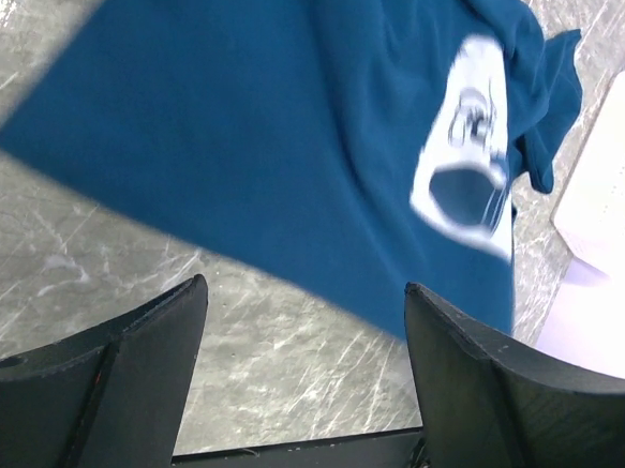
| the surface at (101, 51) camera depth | 201 millimetres |
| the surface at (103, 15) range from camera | 197 millimetres |
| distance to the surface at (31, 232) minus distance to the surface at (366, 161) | -111 millimetres |
